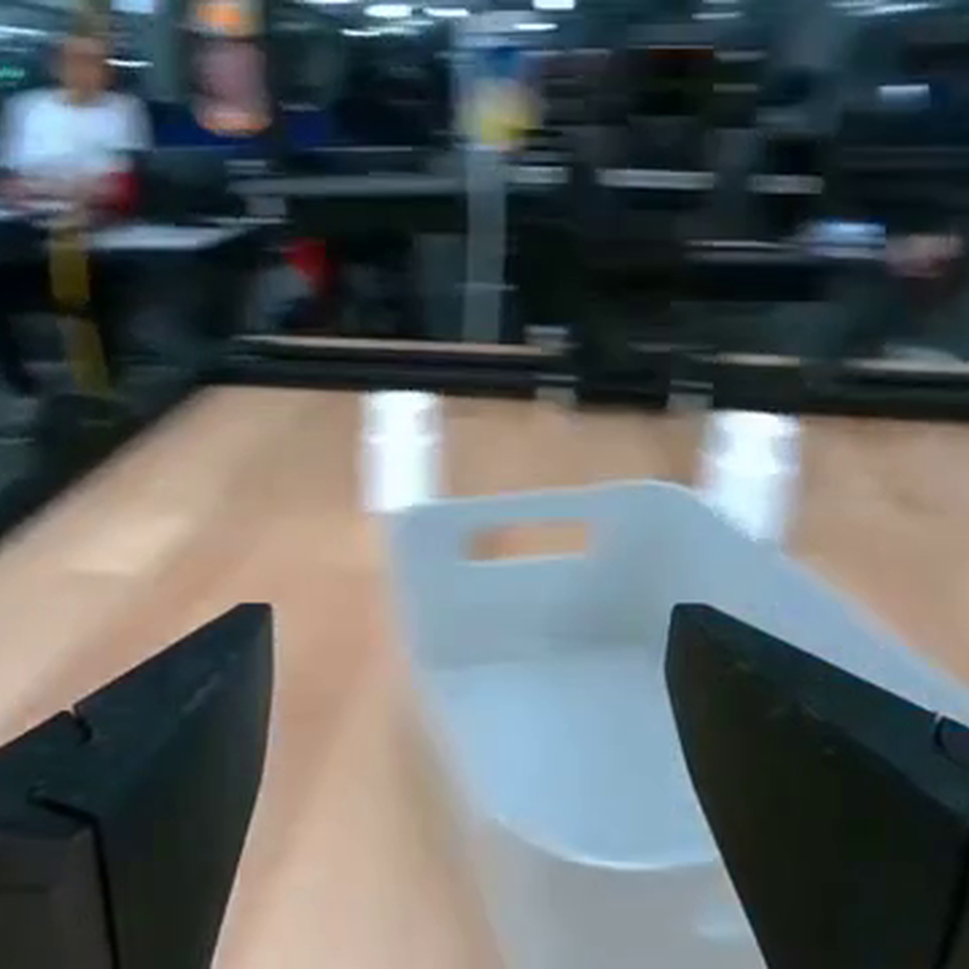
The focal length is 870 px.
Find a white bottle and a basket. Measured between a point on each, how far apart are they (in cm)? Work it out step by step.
White bottle: at (749, 480), depth: about 48.4 cm
Basket: at (534, 631), depth: about 39.0 cm
Gap across the image: about 15.3 cm
Depth gap = 48.4 - 39.0 = 9.4 cm
Distance = sqrt(gap across the image^2 + depth gap^2) = sqrt(15.3^2 + 9.4^2) = 18.0 cm
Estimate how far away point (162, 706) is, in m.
0.08
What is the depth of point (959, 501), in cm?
54.3
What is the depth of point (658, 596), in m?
0.38
